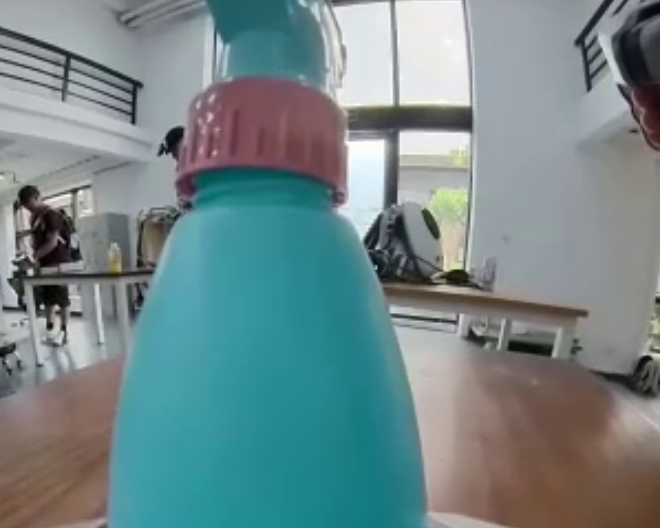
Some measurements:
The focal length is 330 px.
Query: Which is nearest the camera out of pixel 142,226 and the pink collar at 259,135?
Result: the pink collar at 259,135
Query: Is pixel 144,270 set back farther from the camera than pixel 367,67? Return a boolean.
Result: false
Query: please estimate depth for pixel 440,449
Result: approximately 0.6 feet
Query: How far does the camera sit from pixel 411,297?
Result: approximately 4.0 feet
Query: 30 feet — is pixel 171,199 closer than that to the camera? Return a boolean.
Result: true
